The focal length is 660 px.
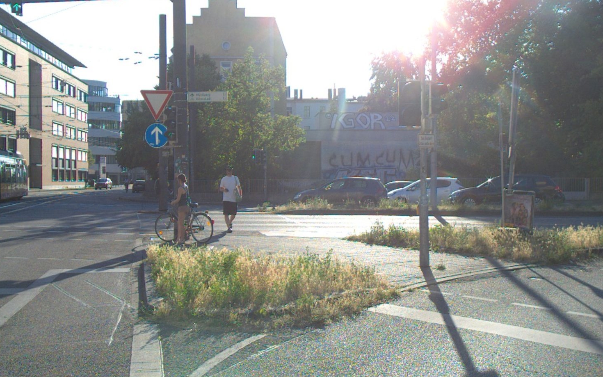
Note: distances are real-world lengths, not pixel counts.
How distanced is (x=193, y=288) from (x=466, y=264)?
5865mm

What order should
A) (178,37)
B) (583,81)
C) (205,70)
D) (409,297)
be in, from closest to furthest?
(409,297) → (583,81) → (205,70) → (178,37)

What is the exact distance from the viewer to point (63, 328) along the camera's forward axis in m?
6.84

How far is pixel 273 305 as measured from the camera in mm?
7413

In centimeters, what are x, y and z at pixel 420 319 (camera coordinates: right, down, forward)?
(133, 140, 747)

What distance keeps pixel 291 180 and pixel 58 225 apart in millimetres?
31759

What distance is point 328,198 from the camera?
28.8m

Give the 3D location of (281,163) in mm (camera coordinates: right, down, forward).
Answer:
(-1584, -1842, 51789)

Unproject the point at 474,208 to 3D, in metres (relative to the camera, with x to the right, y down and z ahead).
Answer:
(6.43, 0.70, 24.61)

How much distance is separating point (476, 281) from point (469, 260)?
216 centimetres

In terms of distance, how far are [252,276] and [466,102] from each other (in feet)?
119

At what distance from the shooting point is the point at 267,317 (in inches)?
286

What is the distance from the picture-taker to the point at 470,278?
33.8 ft

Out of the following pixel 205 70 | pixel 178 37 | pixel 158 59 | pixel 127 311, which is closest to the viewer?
pixel 127 311

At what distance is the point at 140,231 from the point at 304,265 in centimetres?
1030

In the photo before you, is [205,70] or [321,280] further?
[205,70]

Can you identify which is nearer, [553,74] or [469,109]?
[469,109]

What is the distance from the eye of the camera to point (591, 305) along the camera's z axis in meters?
8.25

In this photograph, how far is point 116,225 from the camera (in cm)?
2108

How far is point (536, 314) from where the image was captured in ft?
25.4

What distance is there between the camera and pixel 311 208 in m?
25.8

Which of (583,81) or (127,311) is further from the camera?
(583,81)

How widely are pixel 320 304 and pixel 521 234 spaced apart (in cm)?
740
